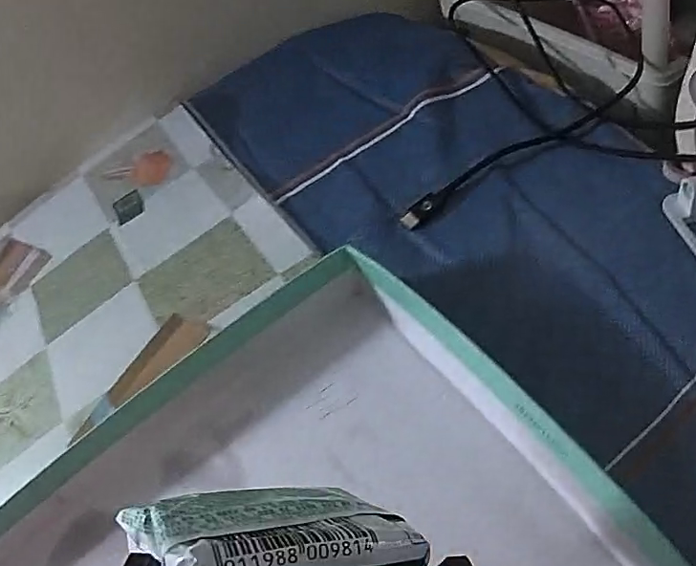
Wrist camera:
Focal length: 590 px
Is the surface at (374,57) nearer to the camera than the surface at (271,199), or the other way round?
=> The surface at (271,199)
Between the surface at (644,429) and the surface at (271,199), what's the distance? Use centimeters.
=> 22.7 cm
Estimate depth: the surface at (597,565). Use centimeters.
=> 17.5 cm
What's the z-distance of the surface at (30,172) from the camera? Use centimeters.
=> 40.0 cm
